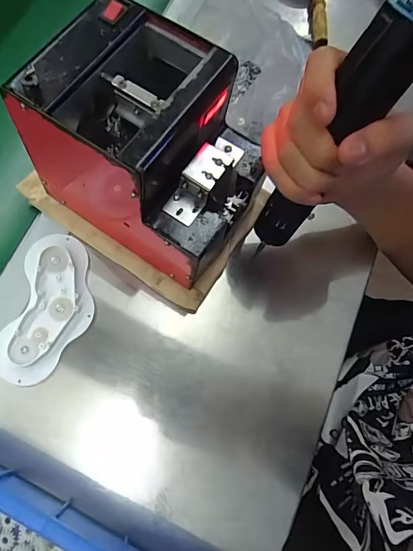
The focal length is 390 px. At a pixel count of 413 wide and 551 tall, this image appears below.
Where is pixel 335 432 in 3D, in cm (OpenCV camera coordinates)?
(12.3, 15.5, 39.2)

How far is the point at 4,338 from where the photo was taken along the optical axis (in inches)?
13.25

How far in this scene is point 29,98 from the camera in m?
0.259

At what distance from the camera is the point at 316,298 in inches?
18.87

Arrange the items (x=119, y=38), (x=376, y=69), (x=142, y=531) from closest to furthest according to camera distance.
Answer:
(x=376, y=69)
(x=119, y=38)
(x=142, y=531)

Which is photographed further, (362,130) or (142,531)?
(142,531)

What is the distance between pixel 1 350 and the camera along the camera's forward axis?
331mm

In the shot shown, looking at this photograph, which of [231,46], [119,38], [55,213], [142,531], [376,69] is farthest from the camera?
[231,46]

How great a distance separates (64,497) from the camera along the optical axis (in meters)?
0.317

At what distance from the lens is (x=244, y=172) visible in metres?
0.337

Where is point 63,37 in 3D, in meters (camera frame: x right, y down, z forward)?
(-0.106, -0.174, 0.278)

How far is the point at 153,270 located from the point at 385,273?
0.320 meters

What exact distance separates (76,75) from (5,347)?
237 mm

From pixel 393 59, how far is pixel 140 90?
16.2 centimetres

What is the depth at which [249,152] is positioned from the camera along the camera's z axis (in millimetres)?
347

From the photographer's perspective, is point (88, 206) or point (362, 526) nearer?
point (362, 526)

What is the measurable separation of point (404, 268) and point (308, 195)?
20.7cm

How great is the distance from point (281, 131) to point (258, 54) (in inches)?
8.89

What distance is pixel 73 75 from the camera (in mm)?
272

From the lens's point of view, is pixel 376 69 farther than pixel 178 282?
No

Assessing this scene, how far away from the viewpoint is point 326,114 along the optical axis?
245mm

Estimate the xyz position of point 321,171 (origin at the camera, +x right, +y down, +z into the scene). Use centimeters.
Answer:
(7.5, -7.0, 27.7)

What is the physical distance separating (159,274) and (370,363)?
24.0 centimetres
